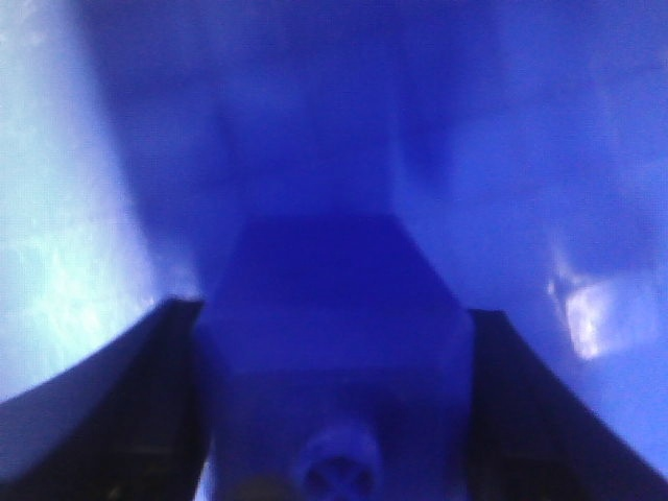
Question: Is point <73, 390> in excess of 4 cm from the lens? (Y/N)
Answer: Y

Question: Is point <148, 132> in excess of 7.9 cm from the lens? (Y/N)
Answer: Y

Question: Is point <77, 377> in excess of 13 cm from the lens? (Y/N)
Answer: N

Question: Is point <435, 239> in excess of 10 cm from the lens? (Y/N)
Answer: Y

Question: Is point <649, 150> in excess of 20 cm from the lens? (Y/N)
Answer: N

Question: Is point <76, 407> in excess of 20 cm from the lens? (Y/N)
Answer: N

